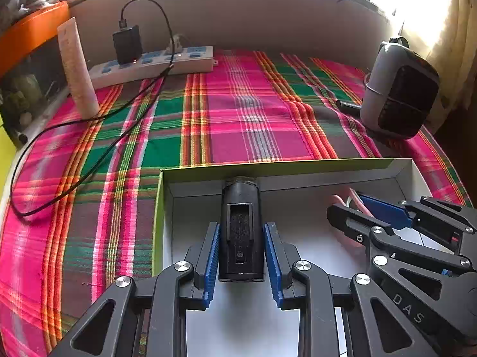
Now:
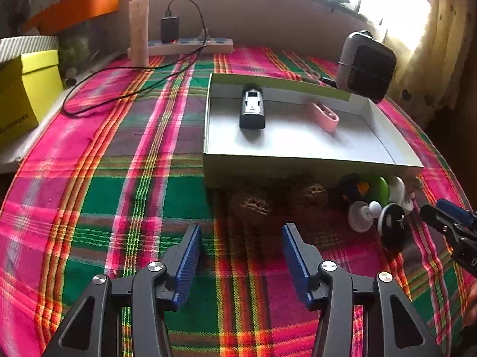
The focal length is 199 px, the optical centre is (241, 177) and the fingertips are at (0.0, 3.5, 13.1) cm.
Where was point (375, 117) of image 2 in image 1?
[416, 185]
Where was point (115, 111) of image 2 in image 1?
[56, 222]
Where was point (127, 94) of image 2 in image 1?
[66, 186]
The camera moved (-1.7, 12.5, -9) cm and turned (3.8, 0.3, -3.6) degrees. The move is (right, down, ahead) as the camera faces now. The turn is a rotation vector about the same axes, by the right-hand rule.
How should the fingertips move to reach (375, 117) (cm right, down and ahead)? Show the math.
Match in image 1: (416, 185)
Lens distortion: too large to triangulate
Estimated depth ≈ 23.7 cm
Right of the camera ≈ 20.0 cm
Down from the camera ≈ -8.9 cm
Offset = (right, down, depth) - fingertips = (20.0, -8.9, 23.7) - (0.0, 3.5, 13.1) = (20.0, -12.4, 10.6) cm
Between the fingers? no
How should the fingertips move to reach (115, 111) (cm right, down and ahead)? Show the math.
Match in image 1: (56, 222)
Lens distortion: too large to triangulate
Estimated depth ≈ 20.8 cm
Right of the camera ≈ -16.2 cm
Down from the camera ≈ -8.6 cm
Offset = (right, down, depth) - fingertips = (-16.2, -8.6, 20.8) - (0.0, 3.5, 13.1) = (-16.2, -12.1, 7.7) cm
Between the fingers? no
